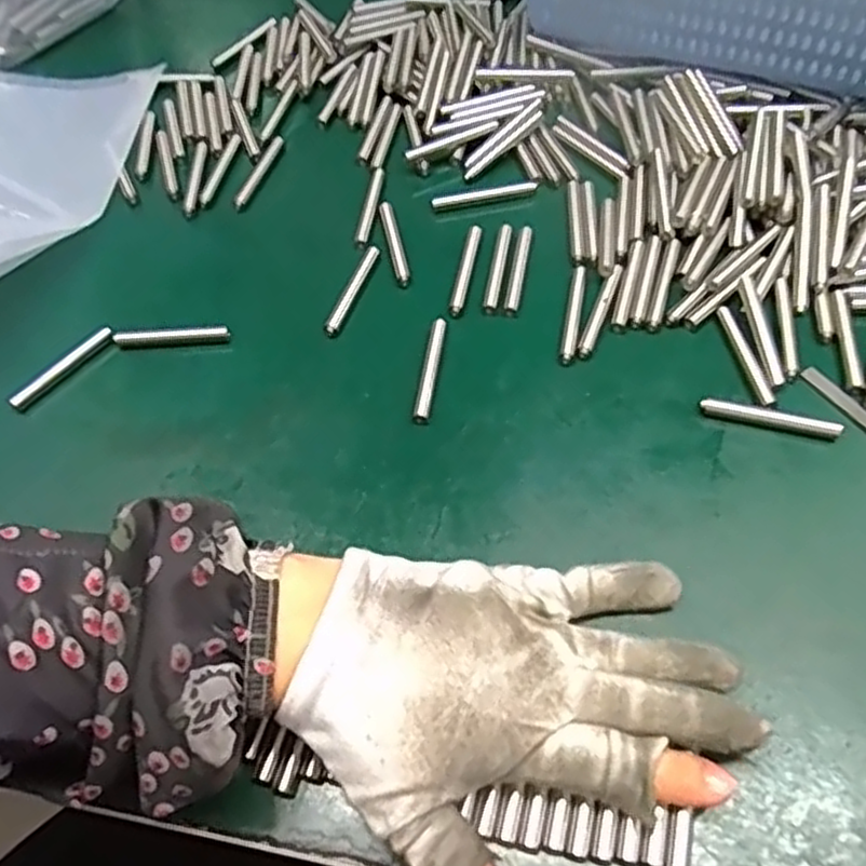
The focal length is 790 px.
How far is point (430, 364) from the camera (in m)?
0.377
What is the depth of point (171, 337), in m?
0.392
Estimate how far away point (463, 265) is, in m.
0.407
